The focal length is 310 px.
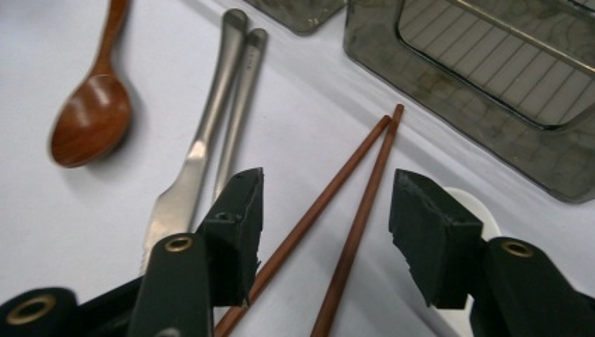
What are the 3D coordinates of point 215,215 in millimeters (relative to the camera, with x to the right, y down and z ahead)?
(-19, 11, 72)

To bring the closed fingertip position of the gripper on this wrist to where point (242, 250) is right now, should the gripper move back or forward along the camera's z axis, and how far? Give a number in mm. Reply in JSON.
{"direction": "back", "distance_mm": 43}

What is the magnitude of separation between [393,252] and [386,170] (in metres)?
0.041

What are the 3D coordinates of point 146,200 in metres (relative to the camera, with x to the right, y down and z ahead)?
(-0.078, 0.016, 0.158)

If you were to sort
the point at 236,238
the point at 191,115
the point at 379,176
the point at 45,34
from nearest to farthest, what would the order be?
the point at 236,238 < the point at 379,176 < the point at 191,115 < the point at 45,34

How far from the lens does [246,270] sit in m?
0.073

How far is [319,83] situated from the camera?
7.20 inches

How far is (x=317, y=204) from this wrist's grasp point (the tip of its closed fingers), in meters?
0.038

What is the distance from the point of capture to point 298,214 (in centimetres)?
14.9

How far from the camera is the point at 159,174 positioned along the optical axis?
0.164 m

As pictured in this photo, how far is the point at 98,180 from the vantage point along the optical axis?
0.543ft

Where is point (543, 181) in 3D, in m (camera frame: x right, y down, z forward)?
(0.119, 0.006, 0.146)

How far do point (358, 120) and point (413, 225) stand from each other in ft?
0.311

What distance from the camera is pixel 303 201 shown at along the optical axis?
0.152m

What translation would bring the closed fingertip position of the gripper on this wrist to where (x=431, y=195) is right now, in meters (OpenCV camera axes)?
(0.027, 0.001, -0.031)

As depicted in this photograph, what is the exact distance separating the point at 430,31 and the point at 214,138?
0.150 metres

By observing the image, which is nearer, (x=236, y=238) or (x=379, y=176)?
(x=236, y=238)

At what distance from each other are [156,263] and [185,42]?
0.185 m

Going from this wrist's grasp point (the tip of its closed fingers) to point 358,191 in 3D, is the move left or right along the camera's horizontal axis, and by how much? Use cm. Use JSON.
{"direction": "right", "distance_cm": 2.2}

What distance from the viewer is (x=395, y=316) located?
0.417 ft

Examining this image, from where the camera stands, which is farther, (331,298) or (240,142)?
(240,142)

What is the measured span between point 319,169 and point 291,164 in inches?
0.59

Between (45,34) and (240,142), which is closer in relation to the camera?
(240,142)

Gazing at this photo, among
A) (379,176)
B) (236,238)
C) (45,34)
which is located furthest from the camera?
(45,34)

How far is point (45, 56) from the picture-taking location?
8.30 inches

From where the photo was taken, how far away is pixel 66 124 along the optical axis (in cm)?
16.8

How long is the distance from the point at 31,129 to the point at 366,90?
0.668 feet
